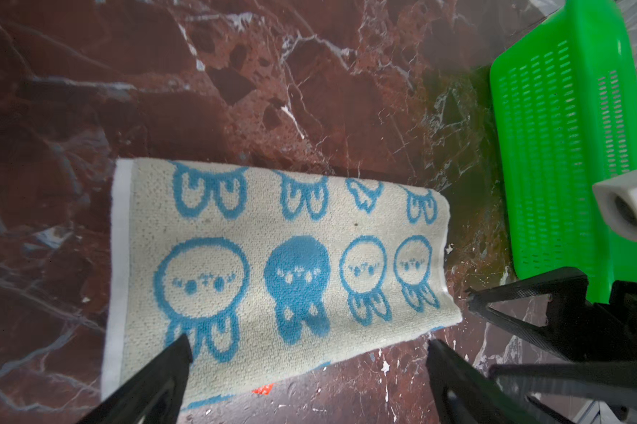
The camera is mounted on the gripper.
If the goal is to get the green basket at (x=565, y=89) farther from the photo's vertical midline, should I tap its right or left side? left
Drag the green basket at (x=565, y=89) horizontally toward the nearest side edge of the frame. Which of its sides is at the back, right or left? left
